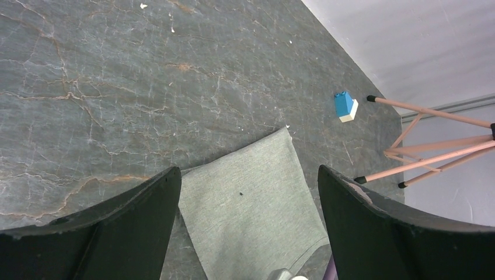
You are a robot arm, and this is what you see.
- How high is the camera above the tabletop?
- It's 32.0 cm up.
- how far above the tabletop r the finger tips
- I'd estimate 20.6 cm.
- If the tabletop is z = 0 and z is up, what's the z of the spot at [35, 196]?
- Its height is 0.0 cm.
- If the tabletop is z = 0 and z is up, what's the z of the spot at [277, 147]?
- It's 1.7 cm up.
